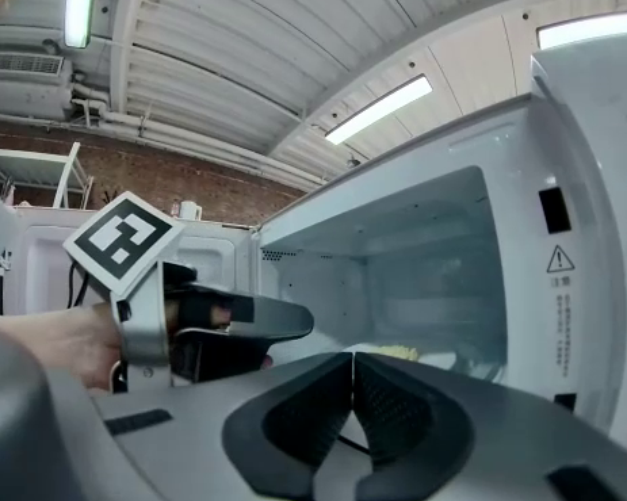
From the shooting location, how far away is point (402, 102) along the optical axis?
1308 mm

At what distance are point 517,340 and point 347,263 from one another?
0.314 meters

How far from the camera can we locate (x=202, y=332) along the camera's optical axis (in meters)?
0.116

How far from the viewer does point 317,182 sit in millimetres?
2730

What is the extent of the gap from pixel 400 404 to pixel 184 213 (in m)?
1.848

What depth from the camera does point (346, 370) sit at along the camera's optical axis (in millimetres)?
92

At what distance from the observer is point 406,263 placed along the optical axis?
347mm

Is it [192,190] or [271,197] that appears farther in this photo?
[271,197]

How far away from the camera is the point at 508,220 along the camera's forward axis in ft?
0.212

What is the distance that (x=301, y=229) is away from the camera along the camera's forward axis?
0.629ft

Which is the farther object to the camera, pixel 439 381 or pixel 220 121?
pixel 220 121

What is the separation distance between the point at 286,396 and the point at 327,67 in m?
2.033

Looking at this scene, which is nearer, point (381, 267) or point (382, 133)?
point (381, 267)

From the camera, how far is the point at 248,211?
7.903 feet

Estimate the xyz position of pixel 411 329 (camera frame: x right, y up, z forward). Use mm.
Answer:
(176, -148, 333)

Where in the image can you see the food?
(393, 352)

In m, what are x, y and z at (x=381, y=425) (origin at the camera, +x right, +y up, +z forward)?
(0.028, -0.081, 0.073)

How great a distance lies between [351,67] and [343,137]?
0.631 metres
